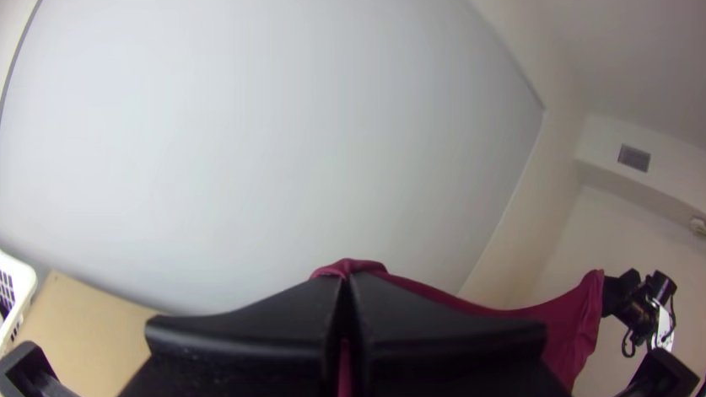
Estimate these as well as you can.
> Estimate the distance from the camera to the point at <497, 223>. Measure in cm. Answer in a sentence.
The point at <497, 223> appears at a camera distance of 122 centimetres.
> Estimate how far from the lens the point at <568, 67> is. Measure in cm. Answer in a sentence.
The distance between the lens and the point at <568, 67> is 117 centimetres.
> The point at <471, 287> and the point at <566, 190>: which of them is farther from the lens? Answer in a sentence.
Checking the point at <471, 287> against the point at <566, 190>, the farther from the camera turns out to be the point at <566, 190>.
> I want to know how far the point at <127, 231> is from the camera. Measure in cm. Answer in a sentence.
The image puts the point at <127, 231> at a depth of 59 centimetres.
